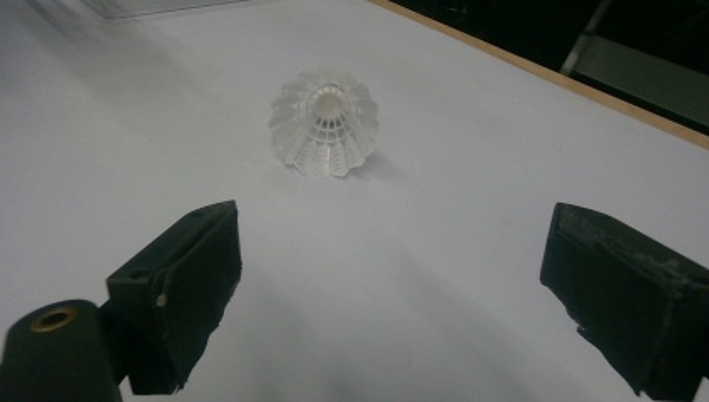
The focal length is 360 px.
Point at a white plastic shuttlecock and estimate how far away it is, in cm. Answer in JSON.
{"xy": [331, 96], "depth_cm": 20.4}
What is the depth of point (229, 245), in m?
0.08
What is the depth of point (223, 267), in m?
0.08
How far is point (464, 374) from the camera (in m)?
0.15
